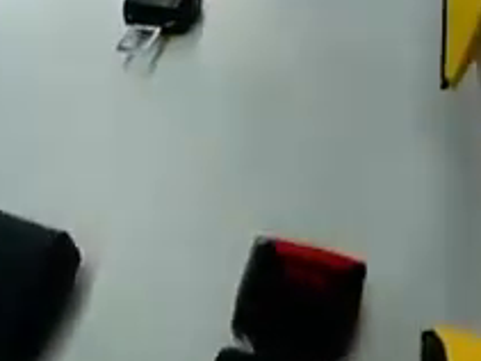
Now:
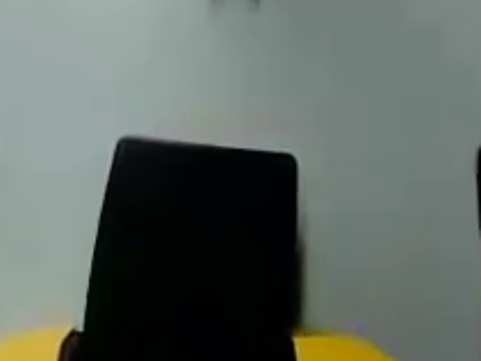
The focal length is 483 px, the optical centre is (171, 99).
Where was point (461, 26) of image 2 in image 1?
[299, 145]
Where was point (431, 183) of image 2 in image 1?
[206, 264]
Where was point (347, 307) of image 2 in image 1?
[108, 331]
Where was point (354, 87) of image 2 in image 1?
[174, 188]
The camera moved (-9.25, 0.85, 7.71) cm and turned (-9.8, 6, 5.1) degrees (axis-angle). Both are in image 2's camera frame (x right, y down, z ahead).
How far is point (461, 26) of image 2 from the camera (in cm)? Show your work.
Same point in image 1: (299, 145)
Lens distortion: too large to triangulate
Estimated depth ≈ 19.6 cm
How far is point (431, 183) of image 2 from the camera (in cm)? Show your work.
Same point in image 1: (206, 264)
Lens distortion: too large to triangulate
Estimated depth ≈ 14.9 cm
